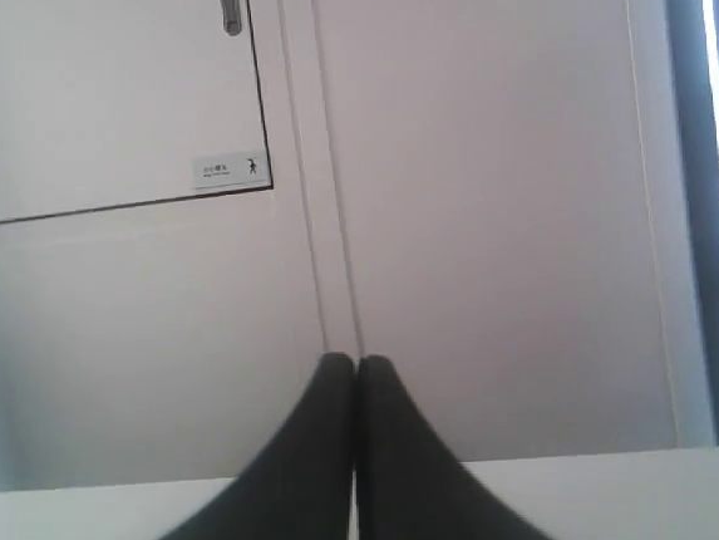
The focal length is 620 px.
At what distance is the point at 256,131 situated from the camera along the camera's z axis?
1157 millimetres

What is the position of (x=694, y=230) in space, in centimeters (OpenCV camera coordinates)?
(59.2, -7.1, 110.6)

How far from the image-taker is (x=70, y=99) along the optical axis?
3.910 ft

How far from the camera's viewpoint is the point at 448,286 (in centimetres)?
118.4

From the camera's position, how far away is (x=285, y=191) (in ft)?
3.856

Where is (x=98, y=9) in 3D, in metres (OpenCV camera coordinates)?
(-0.496, -0.495, 1.157)

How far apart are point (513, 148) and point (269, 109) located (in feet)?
1.507

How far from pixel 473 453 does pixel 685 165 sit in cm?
66.1

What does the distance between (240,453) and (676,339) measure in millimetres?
879

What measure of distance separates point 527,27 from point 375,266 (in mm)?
511

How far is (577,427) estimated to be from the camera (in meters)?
1.202

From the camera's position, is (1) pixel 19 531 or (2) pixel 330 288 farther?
(2) pixel 330 288

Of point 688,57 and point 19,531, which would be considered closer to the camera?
point 19,531

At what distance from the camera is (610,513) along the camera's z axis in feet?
1.952

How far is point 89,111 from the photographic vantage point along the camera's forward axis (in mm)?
1191

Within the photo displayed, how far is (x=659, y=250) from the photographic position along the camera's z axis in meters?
1.124

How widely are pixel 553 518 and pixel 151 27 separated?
105.3 cm

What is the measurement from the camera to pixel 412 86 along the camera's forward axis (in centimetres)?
111.4

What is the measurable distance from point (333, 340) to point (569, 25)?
2.369 feet

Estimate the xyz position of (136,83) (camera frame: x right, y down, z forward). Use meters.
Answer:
(-0.428, -0.357, 1.171)
